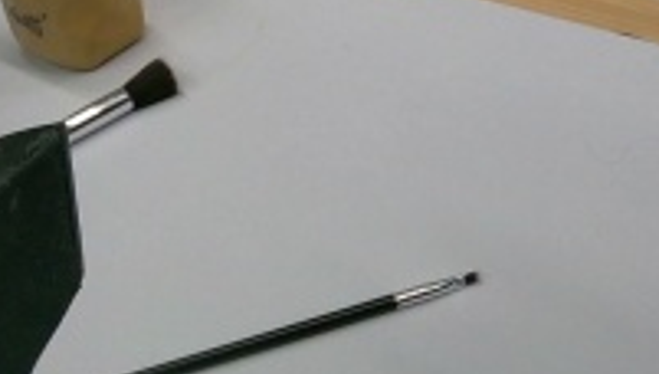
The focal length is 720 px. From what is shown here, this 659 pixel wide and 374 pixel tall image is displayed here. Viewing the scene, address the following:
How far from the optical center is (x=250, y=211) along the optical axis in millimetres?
326

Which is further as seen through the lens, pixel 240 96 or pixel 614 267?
pixel 240 96

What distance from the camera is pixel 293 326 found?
27.7 centimetres

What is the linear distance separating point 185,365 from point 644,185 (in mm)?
213

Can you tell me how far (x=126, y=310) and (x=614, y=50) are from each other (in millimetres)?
296

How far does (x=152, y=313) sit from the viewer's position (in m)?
0.29

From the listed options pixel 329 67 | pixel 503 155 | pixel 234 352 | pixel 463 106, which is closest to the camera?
pixel 234 352

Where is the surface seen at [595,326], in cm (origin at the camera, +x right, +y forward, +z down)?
(9.9, 27.2, 5.1)

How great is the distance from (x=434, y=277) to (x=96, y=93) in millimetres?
224

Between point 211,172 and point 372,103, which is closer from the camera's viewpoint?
point 211,172

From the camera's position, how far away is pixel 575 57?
0.40 meters

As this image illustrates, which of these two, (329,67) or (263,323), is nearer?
(263,323)

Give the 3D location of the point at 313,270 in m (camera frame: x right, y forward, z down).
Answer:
(-0.007, 0.300, 0.034)

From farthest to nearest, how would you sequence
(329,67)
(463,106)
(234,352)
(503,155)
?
(329,67)
(463,106)
(503,155)
(234,352)

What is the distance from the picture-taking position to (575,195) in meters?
0.32

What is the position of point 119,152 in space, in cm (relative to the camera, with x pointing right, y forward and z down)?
(-10.6, 36.3, -1.8)

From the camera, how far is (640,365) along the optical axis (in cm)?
25.9

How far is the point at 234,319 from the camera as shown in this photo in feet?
0.94

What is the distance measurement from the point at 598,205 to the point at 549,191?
22 millimetres

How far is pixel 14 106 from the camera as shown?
396mm

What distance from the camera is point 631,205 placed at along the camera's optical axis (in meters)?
0.32

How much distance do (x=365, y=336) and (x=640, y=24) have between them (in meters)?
0.30

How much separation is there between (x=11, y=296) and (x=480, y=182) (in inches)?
10.77
